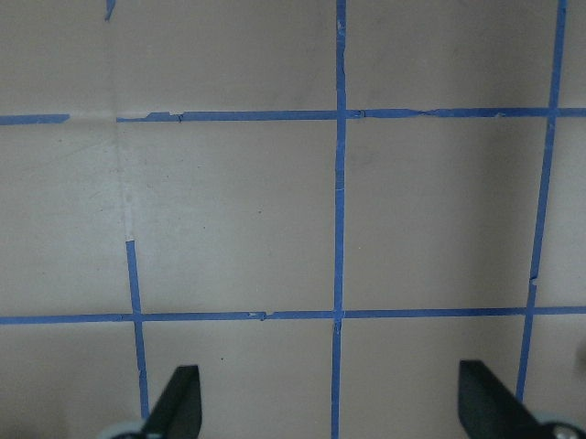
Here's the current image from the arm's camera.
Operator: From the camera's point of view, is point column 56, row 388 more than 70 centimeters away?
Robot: no
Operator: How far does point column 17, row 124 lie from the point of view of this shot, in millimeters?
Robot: about 468 millimeters
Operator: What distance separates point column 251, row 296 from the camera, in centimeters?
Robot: about 51.8 centimeters
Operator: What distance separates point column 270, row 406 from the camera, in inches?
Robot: about 21.8 inches
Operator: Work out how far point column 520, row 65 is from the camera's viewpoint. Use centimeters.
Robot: about 46.2 centimeters
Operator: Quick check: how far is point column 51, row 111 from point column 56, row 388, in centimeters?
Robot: about 34.5 centimeters
